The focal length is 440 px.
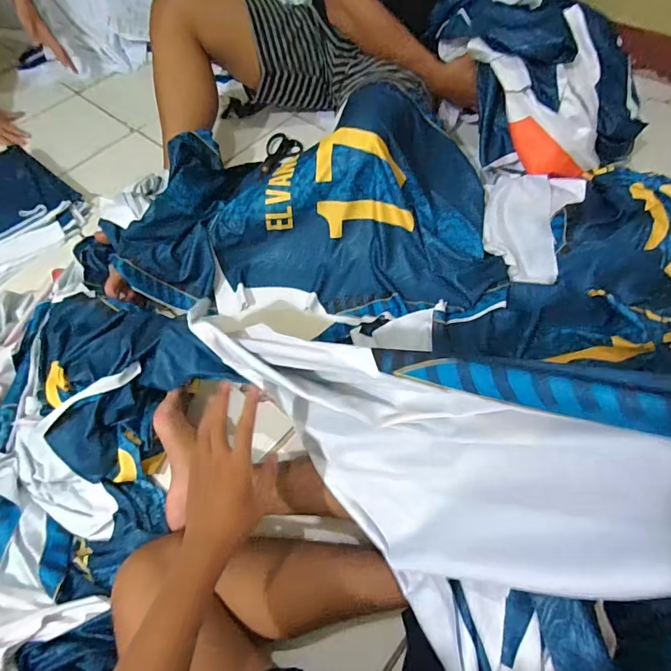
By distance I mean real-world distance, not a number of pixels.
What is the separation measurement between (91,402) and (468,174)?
2.672 feet

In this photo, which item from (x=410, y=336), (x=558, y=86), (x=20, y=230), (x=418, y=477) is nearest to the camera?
(x=418, y=477)

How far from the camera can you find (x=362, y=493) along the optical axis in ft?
1.781

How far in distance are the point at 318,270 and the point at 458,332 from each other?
1.000ft

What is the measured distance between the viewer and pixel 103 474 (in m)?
0.627

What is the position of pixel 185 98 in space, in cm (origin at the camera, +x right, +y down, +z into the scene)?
(-32.3, -51.0, 93.7)

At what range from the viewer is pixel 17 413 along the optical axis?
714 mm

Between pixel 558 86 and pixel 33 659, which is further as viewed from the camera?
pixel 558 86

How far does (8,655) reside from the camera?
0.505m

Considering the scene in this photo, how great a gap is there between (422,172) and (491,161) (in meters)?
0.153

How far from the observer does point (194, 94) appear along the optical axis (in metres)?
0.942

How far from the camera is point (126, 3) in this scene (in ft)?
4.487

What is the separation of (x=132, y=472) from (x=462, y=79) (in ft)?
3.297

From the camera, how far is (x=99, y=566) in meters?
0.605

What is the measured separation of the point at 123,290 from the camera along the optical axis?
2.588 feet

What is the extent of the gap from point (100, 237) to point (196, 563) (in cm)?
68.1

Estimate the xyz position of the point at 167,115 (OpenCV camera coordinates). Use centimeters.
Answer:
(-36.1, -47.2, 93.4)

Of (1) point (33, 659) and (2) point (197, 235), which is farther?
(2) point (197, 235)

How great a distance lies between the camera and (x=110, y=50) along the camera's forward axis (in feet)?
4.300

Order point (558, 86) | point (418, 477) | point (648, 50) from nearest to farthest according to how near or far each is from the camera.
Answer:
point (418, 477), point (558, 86), point (648, 50)

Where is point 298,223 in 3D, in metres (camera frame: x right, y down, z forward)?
(-0.073, -0.220, 0.852)

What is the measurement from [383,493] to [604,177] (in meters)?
0.725

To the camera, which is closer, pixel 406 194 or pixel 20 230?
pixel 406 194
